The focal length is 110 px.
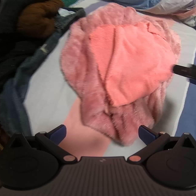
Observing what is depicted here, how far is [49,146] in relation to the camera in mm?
70

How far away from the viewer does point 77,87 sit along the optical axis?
31.8 cm

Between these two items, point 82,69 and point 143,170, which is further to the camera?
point 82,69

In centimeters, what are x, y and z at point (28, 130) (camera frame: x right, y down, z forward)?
(-22.1, 10.3, 29.8)

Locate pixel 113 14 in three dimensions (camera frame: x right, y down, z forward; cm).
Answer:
(5.0, -29.1, 30.9)

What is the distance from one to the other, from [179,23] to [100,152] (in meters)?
0.669

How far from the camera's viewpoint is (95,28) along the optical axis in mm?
323

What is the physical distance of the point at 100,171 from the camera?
0.155 ft

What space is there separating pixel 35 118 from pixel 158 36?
486 millimetres

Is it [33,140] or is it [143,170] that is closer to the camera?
[143,170]

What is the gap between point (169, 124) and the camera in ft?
0.915

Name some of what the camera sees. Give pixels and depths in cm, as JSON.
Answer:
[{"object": "pink towel", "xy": [119, 72], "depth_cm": 28.4}]

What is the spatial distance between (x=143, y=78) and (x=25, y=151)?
278mm

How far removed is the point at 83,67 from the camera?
1.073ft

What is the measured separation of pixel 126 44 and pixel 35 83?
0.314 m

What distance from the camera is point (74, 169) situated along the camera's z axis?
0.049 meters

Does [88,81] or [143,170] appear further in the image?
[88,81]

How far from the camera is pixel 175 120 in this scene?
0.918ft
